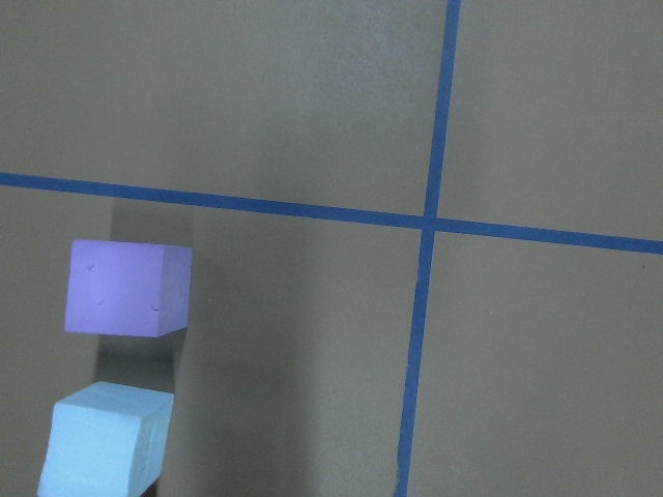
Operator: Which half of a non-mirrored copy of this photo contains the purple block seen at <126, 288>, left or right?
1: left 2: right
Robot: 1
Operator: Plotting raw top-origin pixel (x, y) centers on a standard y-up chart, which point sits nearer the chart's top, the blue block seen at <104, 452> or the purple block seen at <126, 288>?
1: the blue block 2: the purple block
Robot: 1
